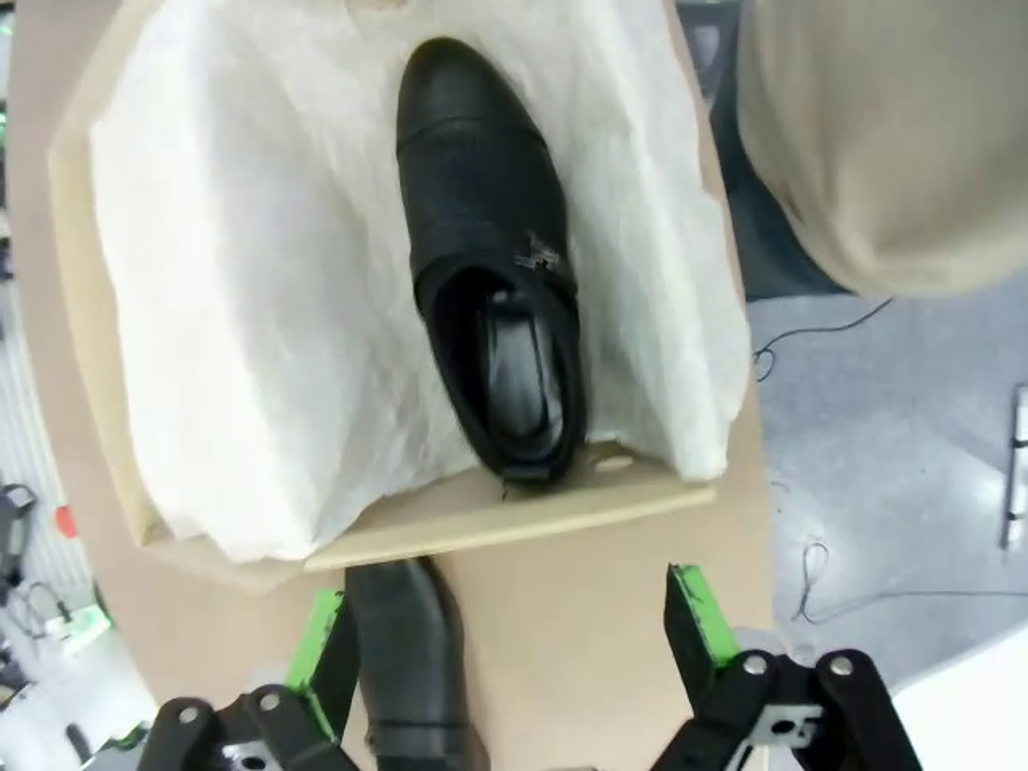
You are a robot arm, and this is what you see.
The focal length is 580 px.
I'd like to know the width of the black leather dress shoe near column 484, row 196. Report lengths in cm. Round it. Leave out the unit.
8
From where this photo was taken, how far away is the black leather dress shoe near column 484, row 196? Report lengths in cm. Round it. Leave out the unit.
28
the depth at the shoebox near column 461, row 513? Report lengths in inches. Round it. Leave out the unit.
12
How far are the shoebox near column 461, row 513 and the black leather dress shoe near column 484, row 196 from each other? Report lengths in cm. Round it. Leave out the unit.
16
